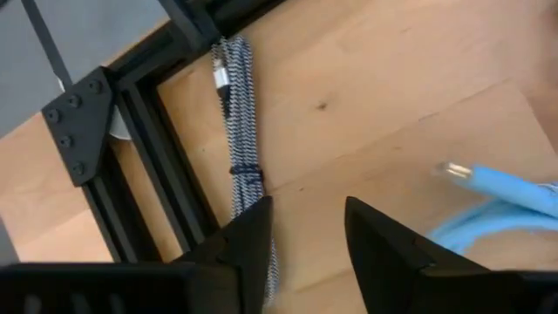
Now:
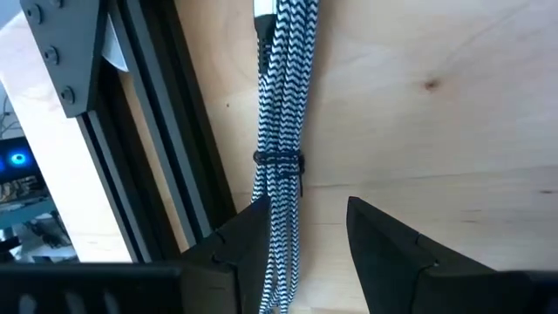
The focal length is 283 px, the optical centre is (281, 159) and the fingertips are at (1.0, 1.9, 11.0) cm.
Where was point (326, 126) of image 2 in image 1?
[271, 145]
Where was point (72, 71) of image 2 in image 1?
[84, 149]
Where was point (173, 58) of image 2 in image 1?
[162, 125]
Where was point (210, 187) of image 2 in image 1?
[199, 210]
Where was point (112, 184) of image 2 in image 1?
[113, 232]
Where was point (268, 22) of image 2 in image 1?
[225, 89]
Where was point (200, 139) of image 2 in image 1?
[187, 176]
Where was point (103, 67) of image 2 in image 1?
[107, 143]
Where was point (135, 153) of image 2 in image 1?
[131, 205]
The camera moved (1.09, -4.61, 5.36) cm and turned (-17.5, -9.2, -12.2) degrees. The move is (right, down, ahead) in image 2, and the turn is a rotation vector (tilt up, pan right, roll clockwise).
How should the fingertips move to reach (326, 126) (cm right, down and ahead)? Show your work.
Match in image 1: (271, 145)
Lens distortion: small
Corrected for the turn = (271, 145) rotated by (17.5, 9.2, 12.2) degrees = (331, 57)
Shift in y = 57 - 126 = -69 px
Pixels from centre = 57 - 159 = -102 px
Depth = (focal length * move down - pixels from centre * move ahead) / shift = (283 * (-4.61) - (-102) * 5.36) / (-69) = (-1304.63 - (-546.72)) / (-69) = -757.91 / (-69) = 11.0 cm
Right of the camera = (x - centre x) * depth / focal length = (326 - 281) * 11.0 / 283 = 1.7 cm
Down from the camera = (y - centre y) * depth / focal length = (126 - 159) * 11.0 / 283 = -1.3 cm
Offset = (right, down, depth) - fingertips = (1.7, -1.3, 11.0) - (1.0, 1.9, 11.0) = (0.7, -3.2, 0.0) cm
Is that point where the fingertips would close? no
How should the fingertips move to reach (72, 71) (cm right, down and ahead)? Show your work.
Match in image 1: (84, 149)
Lens distortion: small
Corrected for the turn = (84, 149) rotated by (17.5, 9.2, 12.2) degrees = (148, 27)
Shift in x = 148 - 72 = 76 px
Pixels from centre = 148 - 281 = -133 px
Depth = (focal length * move right - pixels from centre * move ahead) / shift = (283 * 1.09 - (-133) * 5.36) / 76 = (308.47 - (-712.88)) / 76 = 1021.35 / 76 = 13.4 cm
Right of the camera ~ -10.0 cm
Down from the camera ~ -4.3 cm
Offset = (right, down, depth) - fingertips = (-10.0, -4.3, 13.4) - (1.0, 1.9, 11.0) = (-11.0, -6.2, 2.4) cm
Is that point where the fingertips would close? no
